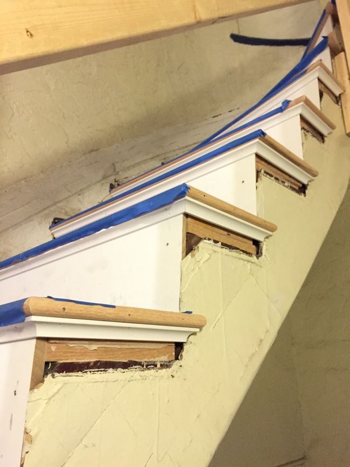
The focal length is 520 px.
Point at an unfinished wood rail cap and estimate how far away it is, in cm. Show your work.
Position in the image: (110, 313)
Edges: (22, 306), (205, 321)
Size in pixels = sqrt((205 - 22)**2 + (321 - 306)**2) = 184 px
Actual size ~ 27.9 cm
Distance = focal length * actual size / size in pixels = 520 * 27.9 / 184 = 78.8 cm
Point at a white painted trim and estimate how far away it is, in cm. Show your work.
Position in the image: (163, 185)
Edges: (53, 232), (255, 141)
Size in pixels = sqrt((255 - 53)**2 + (232 - 141)**2) = 222 px
Actual size ~ 56.2 cm
Distance = focal length * actual size / size in pixels = 520 * 56.2 / 222 = 131.6 cm
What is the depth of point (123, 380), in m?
0.838
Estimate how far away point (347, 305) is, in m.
1.712
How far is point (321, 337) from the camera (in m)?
1.762
